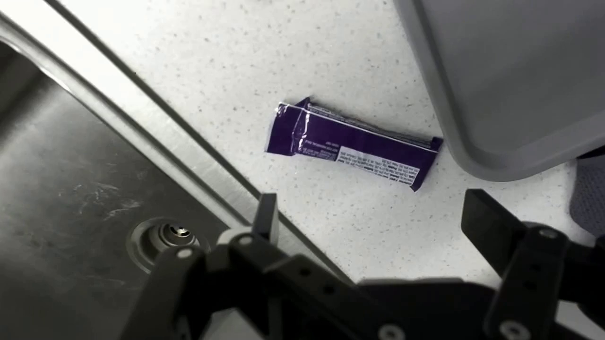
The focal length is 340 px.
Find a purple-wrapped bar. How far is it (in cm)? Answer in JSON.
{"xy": [354, 144], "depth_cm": 26.8}
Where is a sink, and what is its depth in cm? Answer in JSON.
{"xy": [95, 189], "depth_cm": 44.8}
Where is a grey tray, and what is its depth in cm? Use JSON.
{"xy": [525, 71], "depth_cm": 26.5}
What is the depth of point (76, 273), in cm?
51.2
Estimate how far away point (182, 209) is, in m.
0.467
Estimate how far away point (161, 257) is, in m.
0.105
